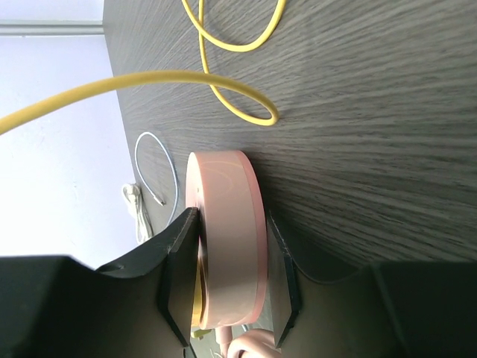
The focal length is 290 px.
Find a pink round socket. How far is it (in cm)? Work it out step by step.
Location: (222, 188)
Opposite edges: (218, 152), (238, 324)
Size in the image = sqrt((238 - 218)**2 + (324 - 152)**2) = 173 px
True size ~ 8.6 cm
Depth = focal length * true size / size in the image = 290 * 8.6 / 173 = 14.4 cm
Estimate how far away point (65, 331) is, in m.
0.038
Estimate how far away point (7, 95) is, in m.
0.751
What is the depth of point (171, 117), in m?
0.317
